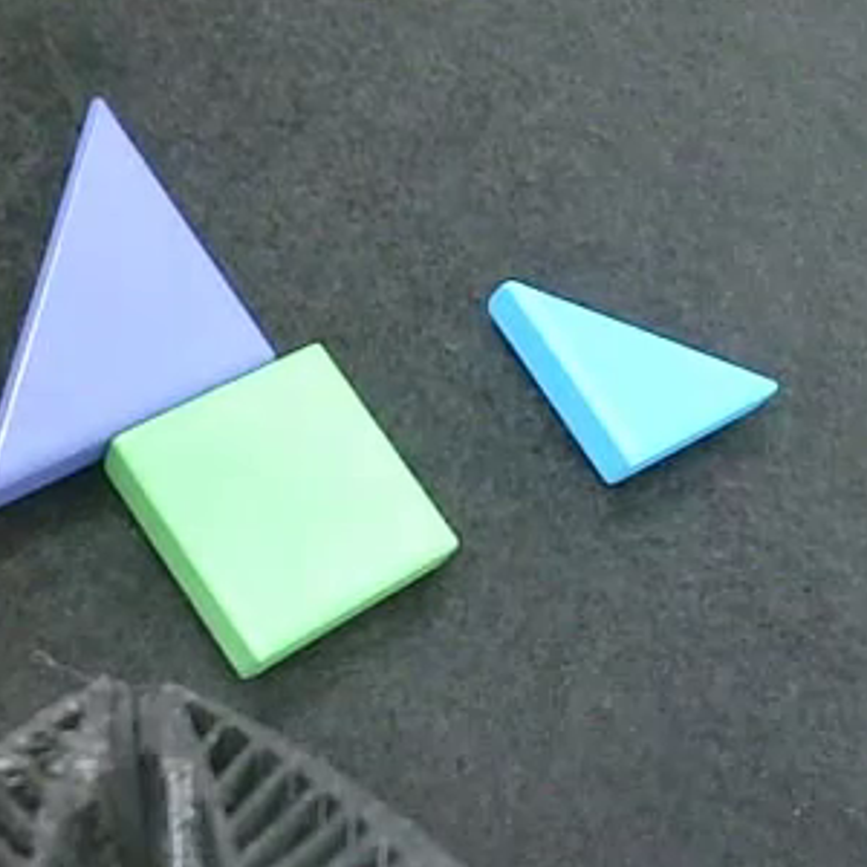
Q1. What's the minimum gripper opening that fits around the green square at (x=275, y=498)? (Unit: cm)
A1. 4cm

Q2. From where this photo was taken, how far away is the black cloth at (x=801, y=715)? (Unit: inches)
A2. 8in

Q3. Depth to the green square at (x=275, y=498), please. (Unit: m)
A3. 0.17m

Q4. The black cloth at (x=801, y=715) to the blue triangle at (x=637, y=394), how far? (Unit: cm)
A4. 5cm

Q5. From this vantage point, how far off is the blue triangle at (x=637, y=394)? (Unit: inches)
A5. 8in

